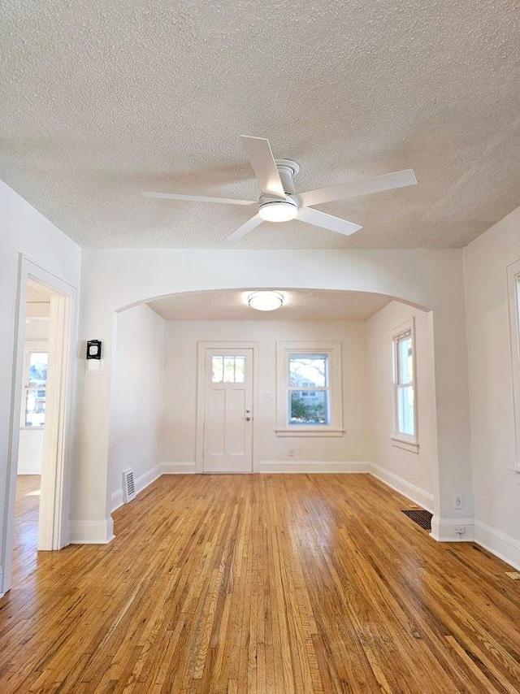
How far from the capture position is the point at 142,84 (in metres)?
1.95

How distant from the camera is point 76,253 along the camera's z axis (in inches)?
160

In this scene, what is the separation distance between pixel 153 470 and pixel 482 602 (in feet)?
16.3

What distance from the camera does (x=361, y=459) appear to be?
24.2 ft

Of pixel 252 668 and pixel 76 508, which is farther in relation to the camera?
pixel 76 508

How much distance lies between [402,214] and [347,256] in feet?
2.79

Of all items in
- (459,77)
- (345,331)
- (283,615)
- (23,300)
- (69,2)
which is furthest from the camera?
(345,331)

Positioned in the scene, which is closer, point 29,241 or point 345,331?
point 29,241

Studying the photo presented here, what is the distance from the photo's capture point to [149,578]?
308cm

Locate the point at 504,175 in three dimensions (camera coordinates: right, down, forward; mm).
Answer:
(1489, -1040, 2758)

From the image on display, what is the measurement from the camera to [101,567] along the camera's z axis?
10.8 feet

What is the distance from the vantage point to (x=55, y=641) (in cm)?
228

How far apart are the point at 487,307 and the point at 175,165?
2.70m

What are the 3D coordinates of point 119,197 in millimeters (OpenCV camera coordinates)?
(-945, -1011, 3059)

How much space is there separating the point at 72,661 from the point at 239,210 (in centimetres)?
280

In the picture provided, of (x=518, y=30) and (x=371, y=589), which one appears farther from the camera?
(x=371, y=589)

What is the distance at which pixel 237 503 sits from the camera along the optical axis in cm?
527

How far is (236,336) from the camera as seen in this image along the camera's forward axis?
761 centimetres

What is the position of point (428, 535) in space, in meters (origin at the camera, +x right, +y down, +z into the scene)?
(1.49, 1.67, 4.02)

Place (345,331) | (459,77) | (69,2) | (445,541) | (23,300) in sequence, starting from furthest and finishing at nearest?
(345,331) > (445,541) > (23,300) > (459,77) > (69,2)

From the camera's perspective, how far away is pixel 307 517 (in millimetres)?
4656

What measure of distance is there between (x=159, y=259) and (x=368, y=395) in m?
4.56

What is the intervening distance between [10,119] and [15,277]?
1091 mm
